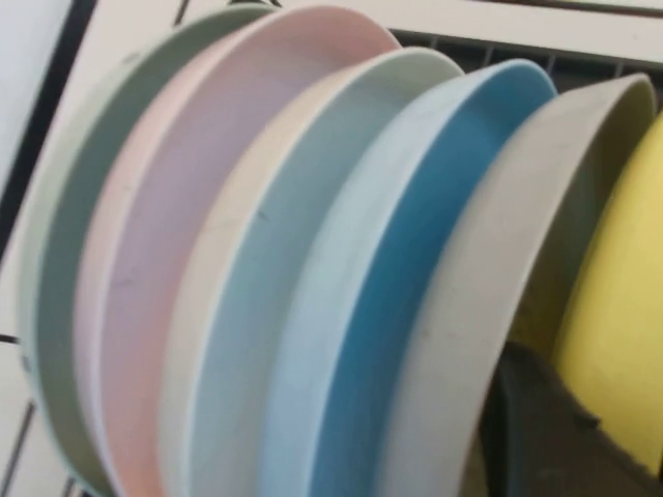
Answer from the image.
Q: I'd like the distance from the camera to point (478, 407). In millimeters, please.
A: Looks like 106 millimeters.
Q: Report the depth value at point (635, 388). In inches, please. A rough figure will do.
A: I'd estimate 4 inches.
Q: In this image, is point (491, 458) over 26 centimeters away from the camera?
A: no
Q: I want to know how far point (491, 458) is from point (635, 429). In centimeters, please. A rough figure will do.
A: It comes to 2 centimeters.
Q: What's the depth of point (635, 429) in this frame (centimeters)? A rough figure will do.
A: That's 10 centimeters.
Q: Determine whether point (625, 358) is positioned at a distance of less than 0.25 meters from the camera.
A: yes
